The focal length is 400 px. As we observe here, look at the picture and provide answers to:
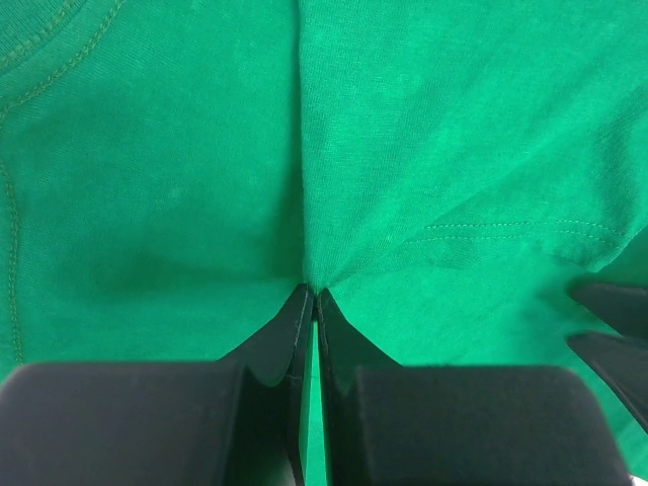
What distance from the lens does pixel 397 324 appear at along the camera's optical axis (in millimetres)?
188

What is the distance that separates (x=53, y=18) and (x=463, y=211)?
0.148 metres

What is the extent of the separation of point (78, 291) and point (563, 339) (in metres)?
0.247

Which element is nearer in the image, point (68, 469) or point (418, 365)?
point (68, 469)

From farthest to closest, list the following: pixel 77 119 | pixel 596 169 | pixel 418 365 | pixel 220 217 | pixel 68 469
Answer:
1. pixel 418 365
2. pixel 596 169
3. pixel 220 217
4. pixel 77 119
5. pixel 68 469

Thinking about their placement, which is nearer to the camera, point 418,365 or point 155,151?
point 155,151

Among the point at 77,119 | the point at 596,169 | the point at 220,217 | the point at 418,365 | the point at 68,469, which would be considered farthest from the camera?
the point at 418,365

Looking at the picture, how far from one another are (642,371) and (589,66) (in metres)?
0.130

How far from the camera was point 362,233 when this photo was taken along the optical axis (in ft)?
0.490

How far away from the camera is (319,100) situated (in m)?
0.125

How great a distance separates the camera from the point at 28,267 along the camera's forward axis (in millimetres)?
132

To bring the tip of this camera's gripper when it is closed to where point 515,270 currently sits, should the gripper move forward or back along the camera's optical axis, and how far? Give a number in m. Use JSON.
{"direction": "forward", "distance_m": 0.038}

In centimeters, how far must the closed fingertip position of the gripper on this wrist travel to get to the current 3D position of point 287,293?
1.8

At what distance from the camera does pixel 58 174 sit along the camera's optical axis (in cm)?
12.1

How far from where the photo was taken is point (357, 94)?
12.7 cm

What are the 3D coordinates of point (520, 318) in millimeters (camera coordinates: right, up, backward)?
(108, -38, -208)

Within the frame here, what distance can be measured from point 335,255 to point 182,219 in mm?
57

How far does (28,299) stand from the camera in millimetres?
137

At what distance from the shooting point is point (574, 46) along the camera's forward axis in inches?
5.28

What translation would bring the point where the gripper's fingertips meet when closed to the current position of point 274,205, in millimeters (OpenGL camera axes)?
(-13, 33, 6)

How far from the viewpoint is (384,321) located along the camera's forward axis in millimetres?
185

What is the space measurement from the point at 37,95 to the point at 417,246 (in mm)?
138

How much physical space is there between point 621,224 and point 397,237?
0.105 meters

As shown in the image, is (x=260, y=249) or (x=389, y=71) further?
(x=260, y=249)

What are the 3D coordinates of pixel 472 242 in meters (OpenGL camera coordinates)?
(0.066, 0.002, -0.166)

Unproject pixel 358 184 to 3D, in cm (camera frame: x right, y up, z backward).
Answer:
(1.5, 2.2, -14.0)

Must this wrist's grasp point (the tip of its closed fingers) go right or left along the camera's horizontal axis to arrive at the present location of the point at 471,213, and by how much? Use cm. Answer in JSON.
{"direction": "right", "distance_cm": 6.5}
